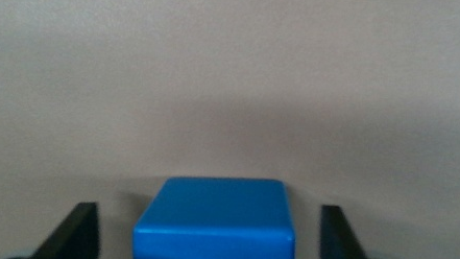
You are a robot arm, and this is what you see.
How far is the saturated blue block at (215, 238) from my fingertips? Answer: 42mm.
